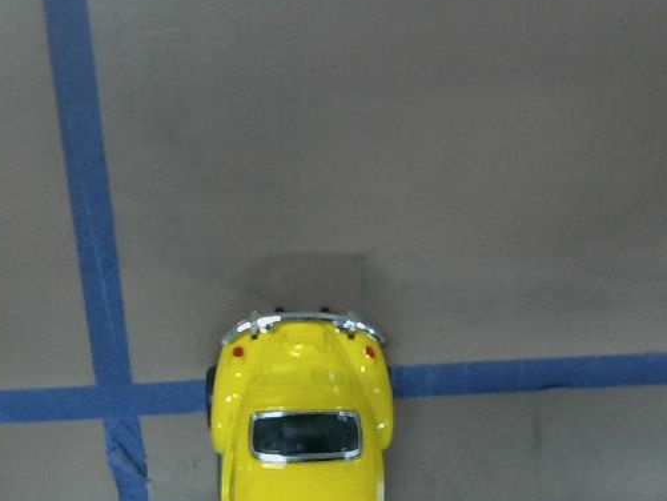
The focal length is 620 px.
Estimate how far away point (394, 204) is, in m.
0.163
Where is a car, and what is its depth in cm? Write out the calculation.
Location: (300, 400)
Endpoints: (220, 465), (382, 465)
Size in the image = 382 - 220 = 162 px
Real size ≈ 4.1 cm
Depth = focal length · real size / size in the image = 620 · 4.1 / 162 = 15.7 cm
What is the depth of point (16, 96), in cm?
15.0
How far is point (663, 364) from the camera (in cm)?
18.0
